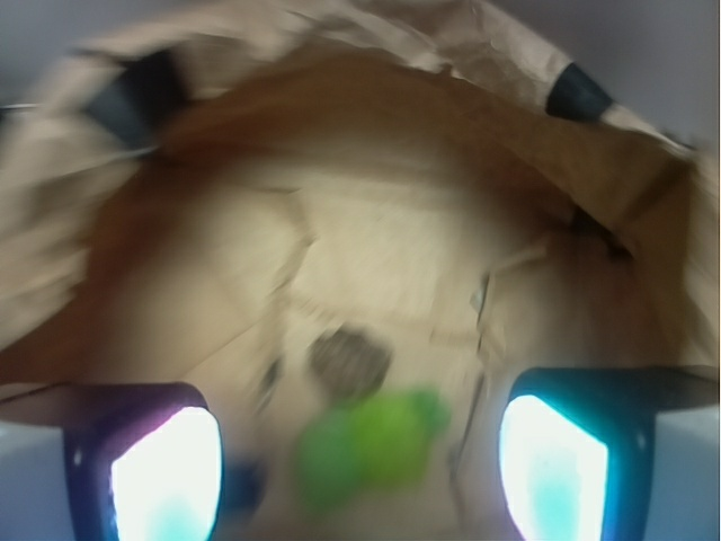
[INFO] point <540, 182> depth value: 203 millimeters
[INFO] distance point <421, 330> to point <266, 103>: 142 millimeters
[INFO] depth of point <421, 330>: 196 millimeters
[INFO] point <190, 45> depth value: 115 millimeters
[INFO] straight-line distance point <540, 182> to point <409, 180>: 73 millimeters
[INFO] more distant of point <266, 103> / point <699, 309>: point <266, 103>
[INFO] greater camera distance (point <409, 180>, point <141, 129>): point <409, 180>
